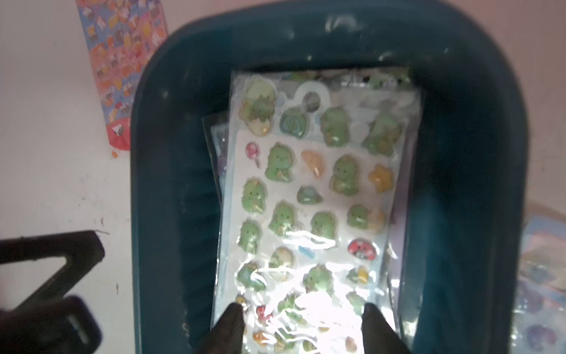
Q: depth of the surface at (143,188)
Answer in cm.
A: That's 15.3 centimetres.
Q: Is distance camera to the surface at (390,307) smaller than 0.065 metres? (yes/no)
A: no
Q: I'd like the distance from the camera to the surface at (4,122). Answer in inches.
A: It's about 13.7 inches away.
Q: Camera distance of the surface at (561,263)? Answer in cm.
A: Somewhere near 11.5 centimetres.
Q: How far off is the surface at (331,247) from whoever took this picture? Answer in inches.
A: Around 5.7 inches.
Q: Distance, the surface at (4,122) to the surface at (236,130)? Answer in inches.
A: Just about 14.7 inches.
